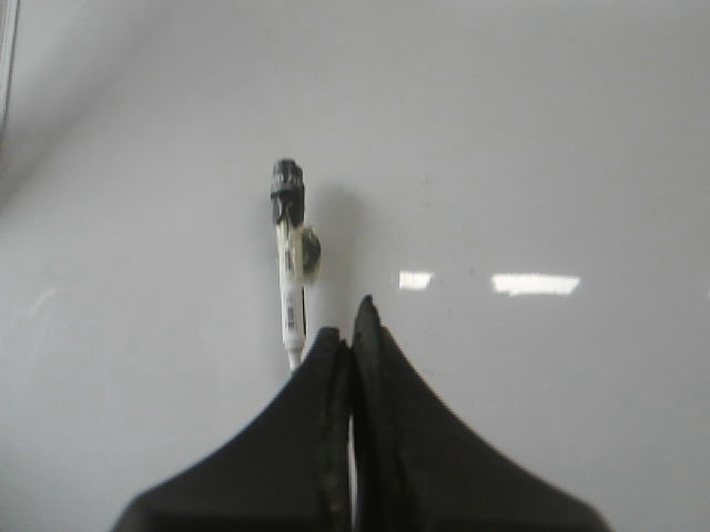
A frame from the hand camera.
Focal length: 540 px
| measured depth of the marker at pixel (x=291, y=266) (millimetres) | 332 |
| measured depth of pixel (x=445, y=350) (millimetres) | 351 |
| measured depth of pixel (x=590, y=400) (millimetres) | 344 |
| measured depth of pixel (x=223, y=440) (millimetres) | 344 |
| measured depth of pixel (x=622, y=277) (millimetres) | 357 |
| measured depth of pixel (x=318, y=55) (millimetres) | 383 |
